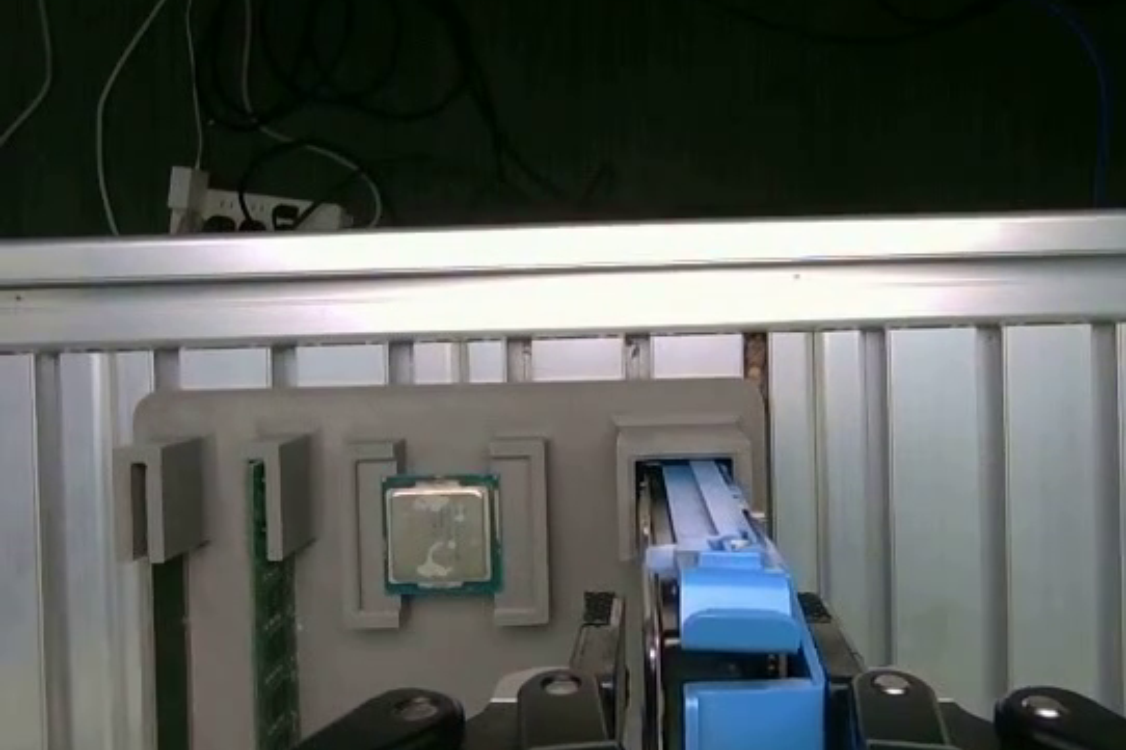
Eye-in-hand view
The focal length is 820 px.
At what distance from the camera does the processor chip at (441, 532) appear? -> 26 cm
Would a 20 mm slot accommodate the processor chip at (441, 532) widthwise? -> No
